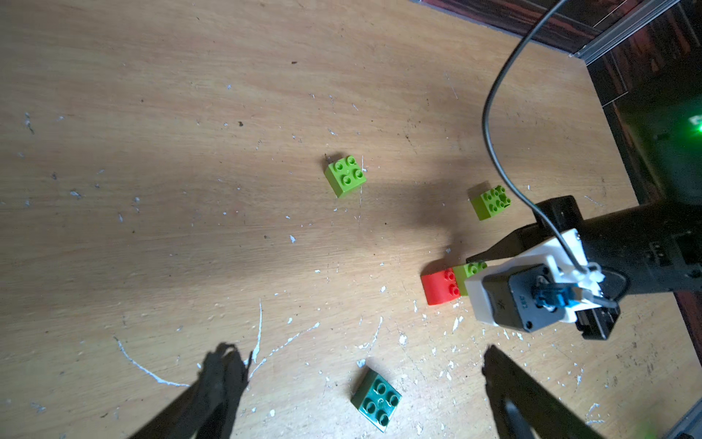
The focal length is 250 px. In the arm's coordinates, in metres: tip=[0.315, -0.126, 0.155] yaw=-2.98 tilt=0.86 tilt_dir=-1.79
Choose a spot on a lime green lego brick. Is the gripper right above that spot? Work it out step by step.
Lime green lego brick: pixel (344, 176)
Spot straight below the gripper: (295, 330)
Error right in the picture ≈ 0.037 m
Error up in the picture ≈ 0.143 m
Picture right, in the arm's axes = (cos(yaw), sin(yaw)) = (cos(-2.98), sin(-2.98)) = (-0.987, -0.161)
Picture up, in the arm's axes = (-sin(yaw), cos(yaw)) = (0.161, -0.987)
Move = error right · picture right + error up · picture up = 0.037 · (-0.987, -0.161) + 0.143 · (0.161, -0.987) = (-0.013, -0.147) m
New position = tip + move = (0.315, -0.126) + (-0.013, -0.147) = (0.302, -0.273) m
Distance to move = √((-0.013)² + (-0.147)²) = 0.148 m
Lined up (within 0.02 m)? 0.148 ≥ 0.02, so no
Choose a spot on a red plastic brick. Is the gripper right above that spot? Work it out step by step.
Red plastic brick: pixel (440, 284)
Spot straight below the gripper: (295, 330)
Error right in the picture ≈ 0.156 m
Error up in the picture ≈ 0.041 m
Picture right, in the arm's axes = (cos(yaw), sin(yaw)) = (cos(-2.98), sin(-2.98)) = (-0.987, -0.161)
Picture up, in the arm's axes = (-sin(yaw), cos(yaw)) = (0.161, -0.987)
Move = error right · picture right + error up · picture up = 0.156 · (-0.987, -0.161) + 0.041 · (0.161, -0.987) = (-0.147, -0.066) m
New position = tip + move = (0.315, -0.126) + (-0.147, -0.066) = (0.168, -0.192) m
Distance to move = √((-0.147)² + (-0.066)²) = 0.161 m
Lined up (within 0.02 m)? 0.161 ≥ 0.02, so no
